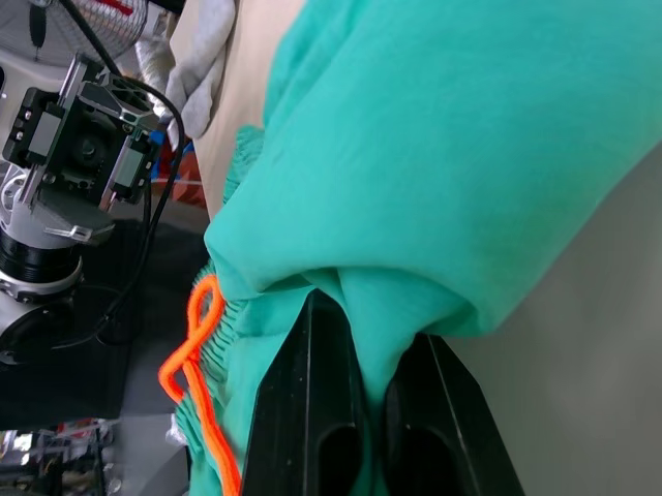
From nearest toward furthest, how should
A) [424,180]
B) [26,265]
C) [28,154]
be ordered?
[424,180] → [28,154] → [26,265]

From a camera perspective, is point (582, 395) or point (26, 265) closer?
point (582, 395)

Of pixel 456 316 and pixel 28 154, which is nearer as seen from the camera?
pixel 456 316

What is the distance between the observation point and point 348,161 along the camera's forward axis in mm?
69

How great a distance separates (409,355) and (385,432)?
0.012 m

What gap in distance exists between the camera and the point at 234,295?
11.3 centimetres

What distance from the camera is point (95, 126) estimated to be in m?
0.220

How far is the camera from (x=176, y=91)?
0.413 meters

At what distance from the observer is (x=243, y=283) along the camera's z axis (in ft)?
0.349

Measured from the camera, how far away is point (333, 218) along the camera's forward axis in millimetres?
68

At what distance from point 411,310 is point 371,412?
17 mm

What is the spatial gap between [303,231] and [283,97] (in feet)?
0.294

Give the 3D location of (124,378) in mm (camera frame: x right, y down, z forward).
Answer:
(-302, 197, 595)

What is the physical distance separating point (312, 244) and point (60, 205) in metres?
0.203

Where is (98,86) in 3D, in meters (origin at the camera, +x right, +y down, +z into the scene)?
(-0.121, -0.084, 0.211)

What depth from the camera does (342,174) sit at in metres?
0.069

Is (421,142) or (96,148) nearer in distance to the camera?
(421,142)

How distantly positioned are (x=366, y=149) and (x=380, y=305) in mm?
26

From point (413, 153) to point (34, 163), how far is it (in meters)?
0.224

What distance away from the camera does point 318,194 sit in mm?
73

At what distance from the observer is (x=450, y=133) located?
0.062 meters

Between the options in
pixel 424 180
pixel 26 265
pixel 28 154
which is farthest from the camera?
pixel 26 265

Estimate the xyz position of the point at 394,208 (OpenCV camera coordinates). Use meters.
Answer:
(0.010, -0.006, 0.063)
